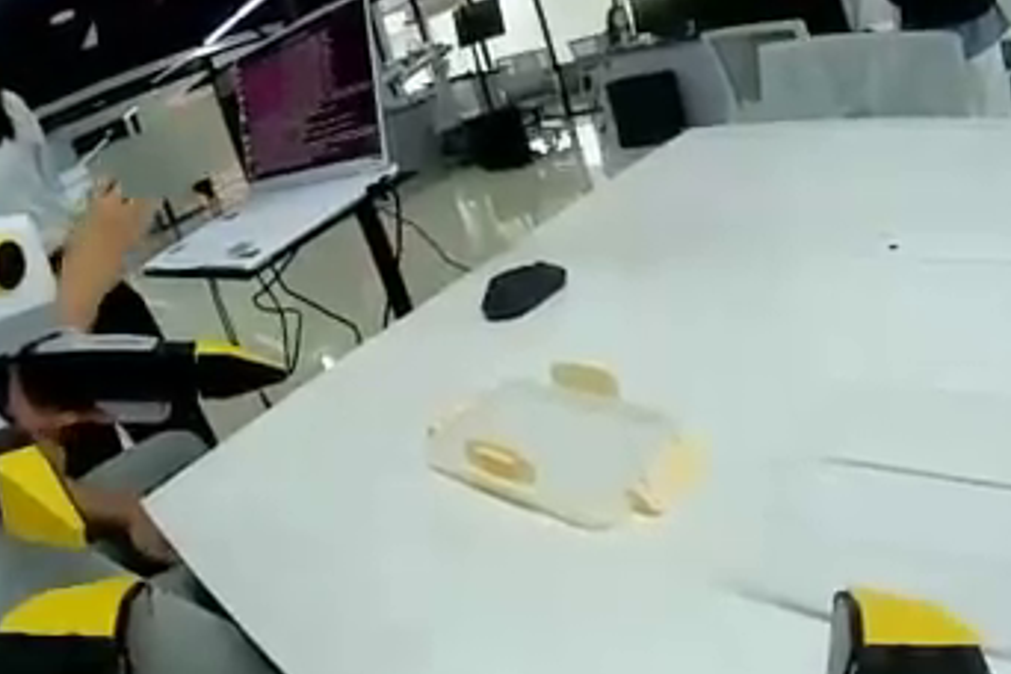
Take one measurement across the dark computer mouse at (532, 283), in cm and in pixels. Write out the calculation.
True span ≈ 9.8 cm
Edges: (481, 308), (561, 269)
Span in pixels = √((561 - 481)² + (308 - 269)²) = 89 px
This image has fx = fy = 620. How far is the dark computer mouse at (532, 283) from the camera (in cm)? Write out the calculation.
Depth = focal length · true span / span in pixels = 620 · 9.8 / 89 = 68.3 cm
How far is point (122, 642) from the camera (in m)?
0.074
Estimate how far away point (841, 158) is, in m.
0.790
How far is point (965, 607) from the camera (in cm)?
19.3
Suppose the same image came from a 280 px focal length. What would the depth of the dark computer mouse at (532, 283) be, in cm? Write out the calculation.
Depth = focal length · true span / span in pixels = 280 · 9.8 / 89 = 30.8 cm
